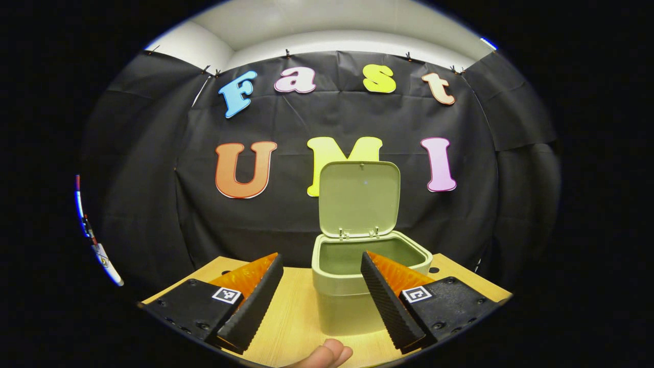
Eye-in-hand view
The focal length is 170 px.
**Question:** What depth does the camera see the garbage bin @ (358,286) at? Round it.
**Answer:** 0.16 m

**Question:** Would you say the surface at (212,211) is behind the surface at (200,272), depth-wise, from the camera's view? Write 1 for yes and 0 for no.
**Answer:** 1

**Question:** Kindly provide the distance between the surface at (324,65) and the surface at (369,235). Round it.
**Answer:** 0.96 m

